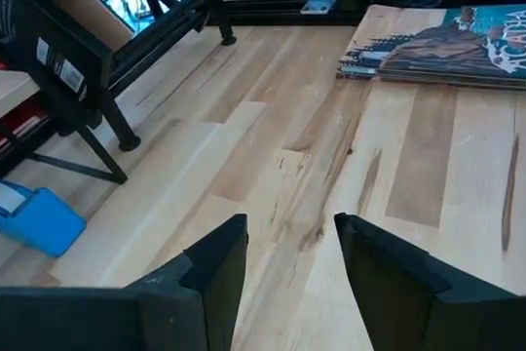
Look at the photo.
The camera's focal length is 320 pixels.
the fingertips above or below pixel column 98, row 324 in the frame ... Above
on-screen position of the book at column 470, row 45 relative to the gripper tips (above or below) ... Above
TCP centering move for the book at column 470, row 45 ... Right: 9.5 inches, then up: 3.1 inches
